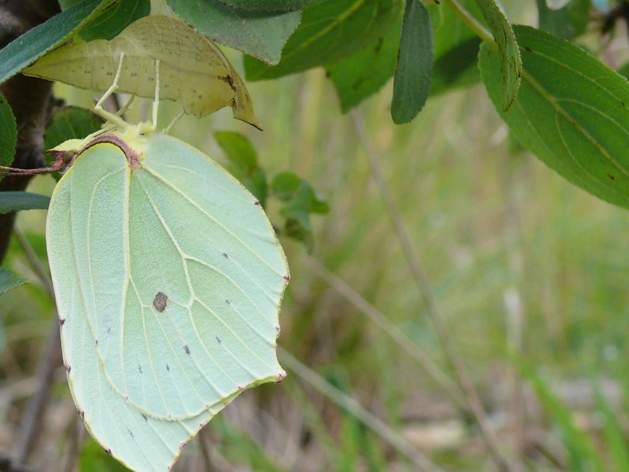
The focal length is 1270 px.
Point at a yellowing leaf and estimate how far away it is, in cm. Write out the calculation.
Pixel: (142, 59)
Endpoints: (31, 64), (244, 84)
Apparent span = √((244 − 31)² + (84 − 64)²) = 214 px
Real span ≈ 2.1 cm
Distance from the camera = focal length × real span / apparent span = 1270 × 2.1 / 214 = 12.5 cm
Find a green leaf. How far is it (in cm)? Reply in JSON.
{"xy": [595, 129], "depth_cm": 11.5}
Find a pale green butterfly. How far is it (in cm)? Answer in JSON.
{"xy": [158, 290], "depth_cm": 14.8}
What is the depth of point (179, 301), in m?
0.15
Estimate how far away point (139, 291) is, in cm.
14.9
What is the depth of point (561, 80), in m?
0.12
